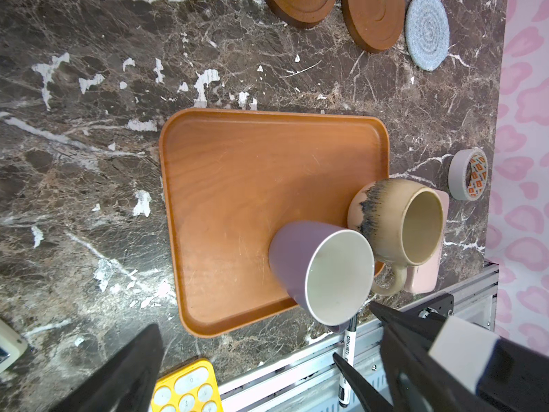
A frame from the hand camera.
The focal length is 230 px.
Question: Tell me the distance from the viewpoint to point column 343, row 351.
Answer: 13.8 inches.

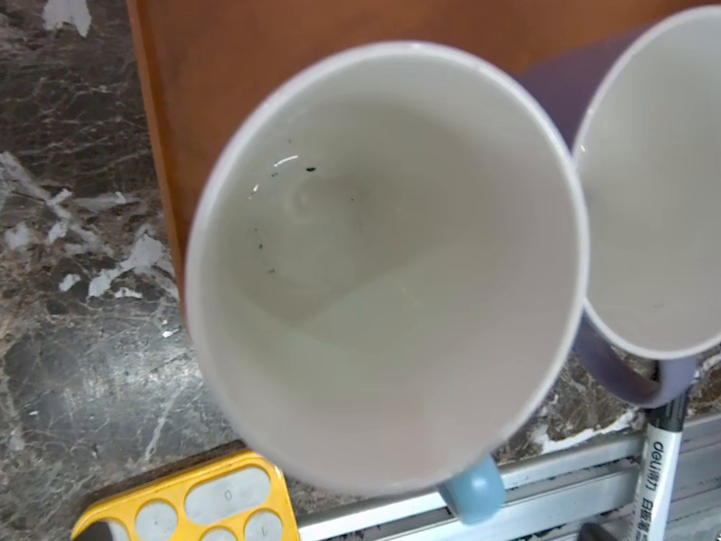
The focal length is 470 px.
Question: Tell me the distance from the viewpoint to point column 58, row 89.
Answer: 6.2 inches.

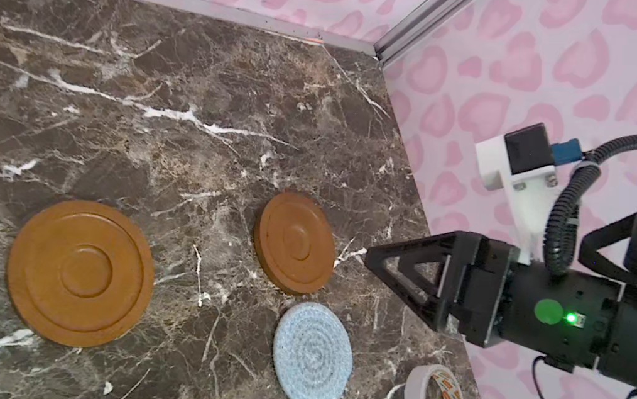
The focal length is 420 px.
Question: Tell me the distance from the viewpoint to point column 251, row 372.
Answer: 15.3 inches.

